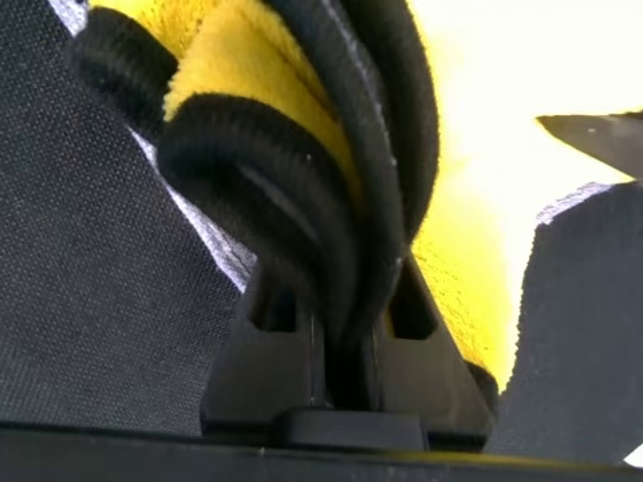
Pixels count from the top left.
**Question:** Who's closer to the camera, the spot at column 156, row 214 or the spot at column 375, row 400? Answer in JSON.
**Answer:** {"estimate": "spot at column 375, row 400"}

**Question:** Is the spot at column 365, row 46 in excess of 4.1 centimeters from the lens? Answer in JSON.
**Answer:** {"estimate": true}

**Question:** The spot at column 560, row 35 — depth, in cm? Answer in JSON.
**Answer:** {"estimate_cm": 13.6}

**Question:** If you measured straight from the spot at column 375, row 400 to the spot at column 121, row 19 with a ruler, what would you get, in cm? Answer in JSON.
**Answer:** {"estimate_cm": 9.8}

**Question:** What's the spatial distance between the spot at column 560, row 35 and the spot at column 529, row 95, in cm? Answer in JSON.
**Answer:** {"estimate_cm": 1.9}

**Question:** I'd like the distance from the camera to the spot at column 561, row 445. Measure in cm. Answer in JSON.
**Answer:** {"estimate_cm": 25.3}

